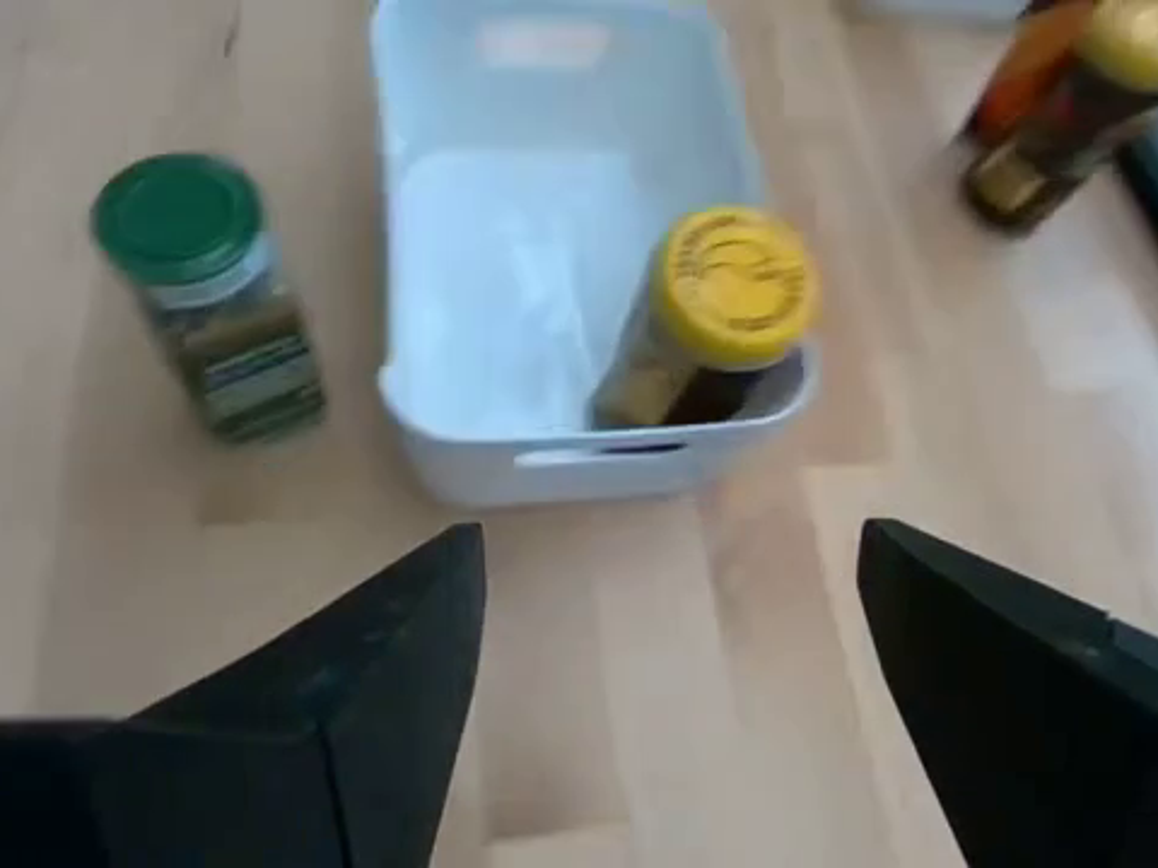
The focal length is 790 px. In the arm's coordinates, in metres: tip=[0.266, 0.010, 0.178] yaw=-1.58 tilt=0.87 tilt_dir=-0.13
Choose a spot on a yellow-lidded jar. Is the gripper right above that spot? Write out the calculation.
Yellow-lidded jar: pixel (717, 309)
Where the gripper would land: (544, 741)
Offset right in the picture ~ 0.035 m
Offset up in the picture ~ 0.100 m
Picture right, in the arm's axes = (cos(yaw), sin(yaw)) = (cos(-1.58), sin(-1.58)) = (-0.009, -1.000)
Picture up, in the arm's axes = (-sin(yaw), cos(yaw)) = (1.000, -0.009)
Move = offset right * picture right + offset up * picture up = 0.035 * (-0.009, -1.000) + 0.100 * (1.000, -0.009) = (0.100, -0.036) m
Target = tip + move = (0.266, 0.010) + (0.100, -0.036) = (0.366, -0.026) m
Length of the move = sqrt(0.100**2 + (-0.036)**2) = 0.106 m
Lined up (within 0.02 m)? 0.106 >= 0.02, so no
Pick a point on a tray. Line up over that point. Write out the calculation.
Tray: pixel (546, 268)
Where the gripper would land: (544, 741)
Offset right in the picture ~ -0.006 m
Offset up in the picture ~ 0.198 m
Picture right, in the arm's axes = (cos(yaw), sin(yaw)) = (cos(-1.58), sin(-1.58)) = (-0.009, -1.000)
Picture up, in the arm's axes = (-sin(yaw), cos(yaw)) = (1.000, -0.009)
Move = offset right * picture right + offset up * picture up = -0.006 * (-0.009, -1.000) + 0.198 * (1.000, -0.009) = (0.198, 0.004) m
Target = tip + move = (0.266, 0.010) + (0.198, 0.004) = (0.464, 0.014) m
Length of the move = sqrt(0.198**2 + 0.004**2) = 0.198 m
Lined up already (within 0.02 m)? 0.198 >= 0.02, so no
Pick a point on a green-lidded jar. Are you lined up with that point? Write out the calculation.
Green-lidded jar: pixel (208, 290)
Where the gripper would land: (544, 741)
Offset right in the picture ~ -0.106 m
Offset up in the picture ~ 0.101 m
Picture right, in the arm's axes = (cos(yaw), sin(yaw)) = (cos(-1.58), sin(-1.58)) = (-0.009, -1.000)
Picture up, in the arm's axes = (-sin(yaw), cos(yaw)) = (1.000, -0.009)
Move = offset right * picture right + offset up * picture up = -0.106 * (-0.009, -1.000) + 0.101 * (1.000, -0.009) = (0.102, 0.105) m
Target = tip + move = (0.266, 0.010) + (0.102, 0.105) = (0.368, 0.115) m
Length of the move = sqrt(0.102**2 + 0.105**2) = 0.146 m
Lined up (within 0.02 m)? 0.146 >= 0.02, so no
